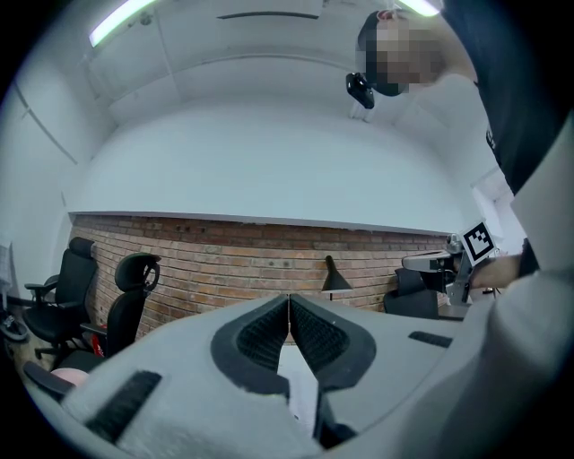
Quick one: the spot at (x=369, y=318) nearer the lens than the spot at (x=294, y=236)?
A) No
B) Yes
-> B
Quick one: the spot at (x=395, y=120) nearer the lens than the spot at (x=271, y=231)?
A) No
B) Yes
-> A
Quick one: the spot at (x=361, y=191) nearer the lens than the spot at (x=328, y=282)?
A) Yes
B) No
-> B
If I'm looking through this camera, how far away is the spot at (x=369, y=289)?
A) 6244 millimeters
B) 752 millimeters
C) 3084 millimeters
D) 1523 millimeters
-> B
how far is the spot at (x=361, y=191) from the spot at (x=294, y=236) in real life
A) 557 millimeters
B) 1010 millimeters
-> A
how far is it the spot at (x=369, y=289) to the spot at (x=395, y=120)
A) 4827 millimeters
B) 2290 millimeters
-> B
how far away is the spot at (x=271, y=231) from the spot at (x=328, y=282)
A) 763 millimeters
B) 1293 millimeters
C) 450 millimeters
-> C
